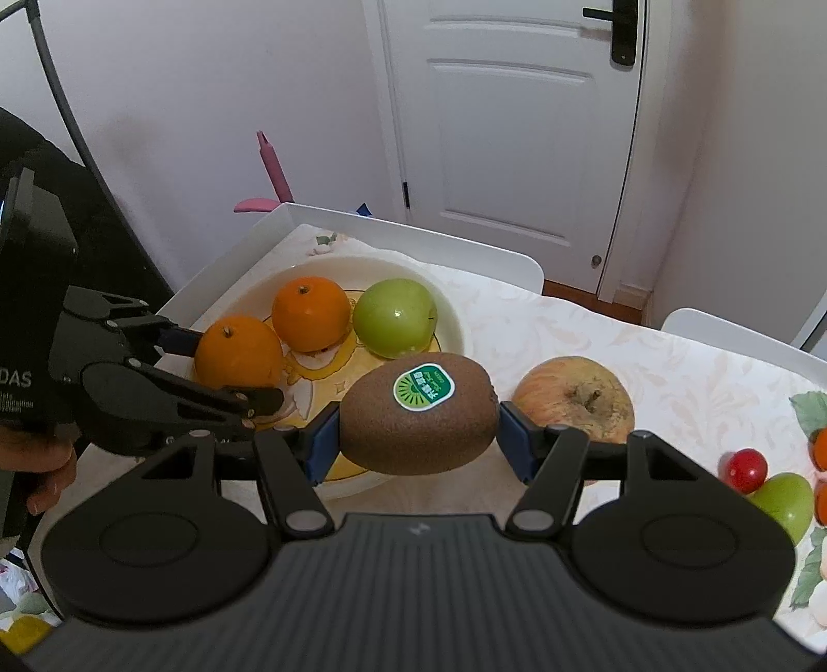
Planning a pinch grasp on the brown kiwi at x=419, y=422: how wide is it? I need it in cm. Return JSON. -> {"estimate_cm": 5.3}
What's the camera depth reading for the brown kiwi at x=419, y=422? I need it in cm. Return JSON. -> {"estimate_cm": 11.6}
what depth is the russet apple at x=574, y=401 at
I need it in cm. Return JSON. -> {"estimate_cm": 17.3}
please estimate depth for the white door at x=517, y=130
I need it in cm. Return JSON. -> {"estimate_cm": 103.1}
